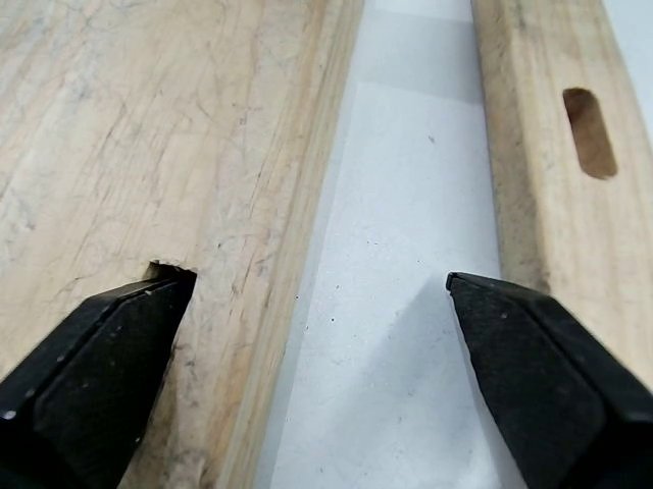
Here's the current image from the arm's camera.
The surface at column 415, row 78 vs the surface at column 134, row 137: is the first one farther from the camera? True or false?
True
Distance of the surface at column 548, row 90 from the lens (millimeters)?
103
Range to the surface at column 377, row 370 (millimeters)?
98
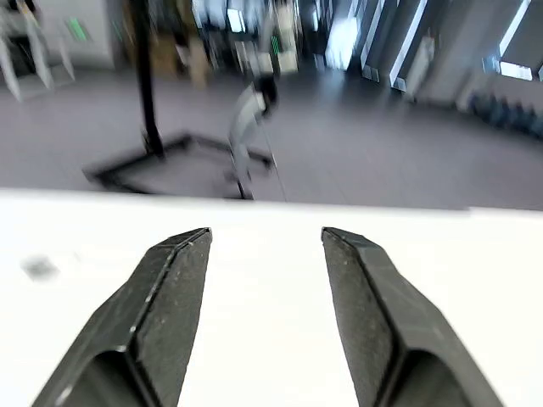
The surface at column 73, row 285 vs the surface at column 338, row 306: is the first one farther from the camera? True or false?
True
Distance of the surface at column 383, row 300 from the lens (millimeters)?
59
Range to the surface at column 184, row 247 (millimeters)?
76
